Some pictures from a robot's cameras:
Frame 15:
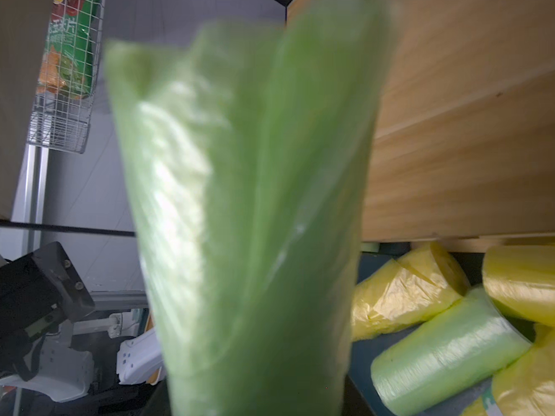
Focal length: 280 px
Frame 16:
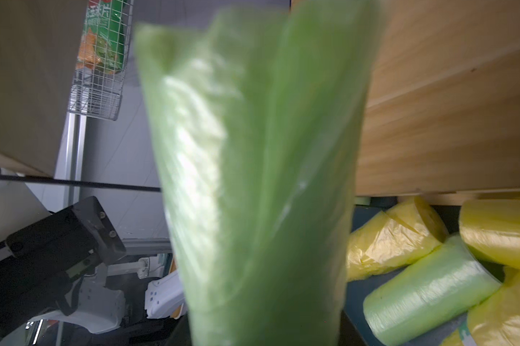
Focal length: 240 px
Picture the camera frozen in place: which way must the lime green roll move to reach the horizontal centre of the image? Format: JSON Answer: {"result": "left"}
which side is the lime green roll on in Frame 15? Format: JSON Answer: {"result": "right"}
